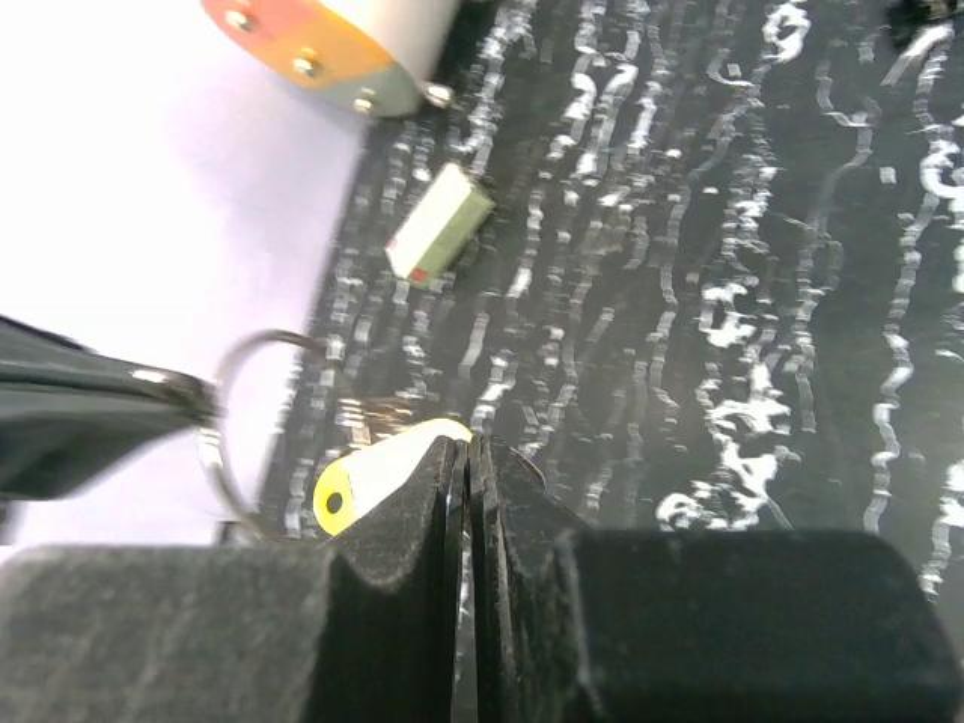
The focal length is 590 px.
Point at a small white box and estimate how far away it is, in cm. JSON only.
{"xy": [454, 207], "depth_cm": 53.9}
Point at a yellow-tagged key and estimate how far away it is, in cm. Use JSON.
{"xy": [363, 478], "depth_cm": 16.0}
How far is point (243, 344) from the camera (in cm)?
76.6
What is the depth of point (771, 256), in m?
0.349
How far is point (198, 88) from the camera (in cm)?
68.8
